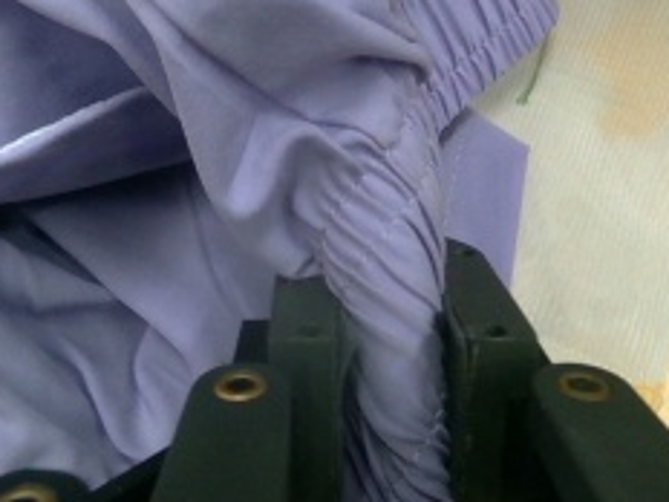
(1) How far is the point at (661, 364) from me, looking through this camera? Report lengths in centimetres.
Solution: 14.3 centimetres
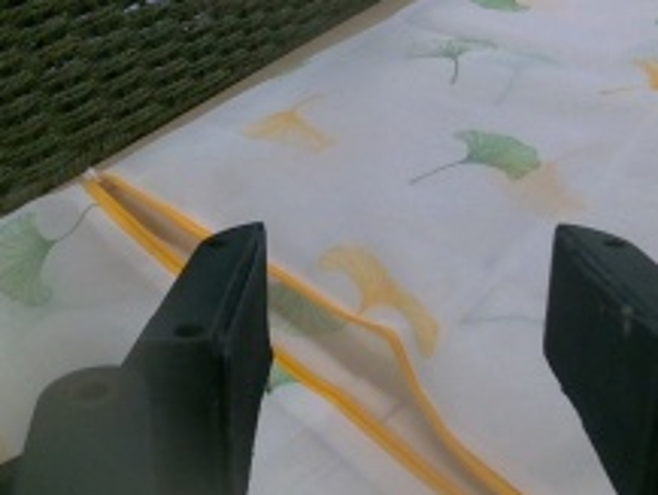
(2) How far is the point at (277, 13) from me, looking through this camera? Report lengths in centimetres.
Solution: 42.6 centimetres
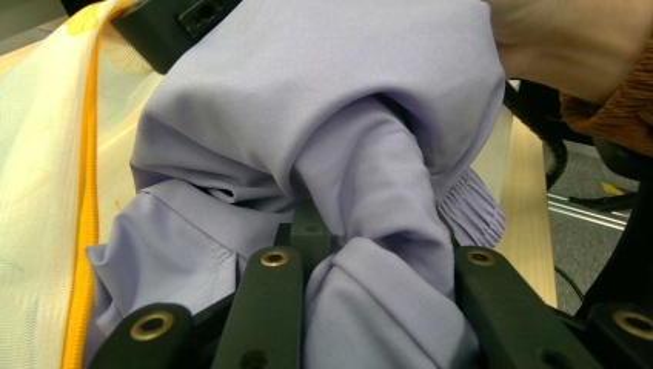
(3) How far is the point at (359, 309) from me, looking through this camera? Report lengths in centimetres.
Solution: 6.2 centimetres
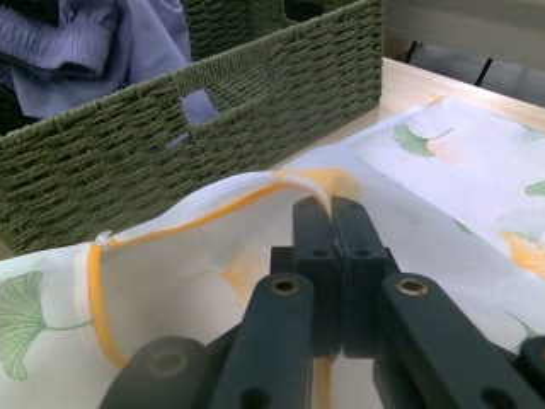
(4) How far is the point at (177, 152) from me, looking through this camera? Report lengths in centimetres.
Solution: 30.1 centimetres
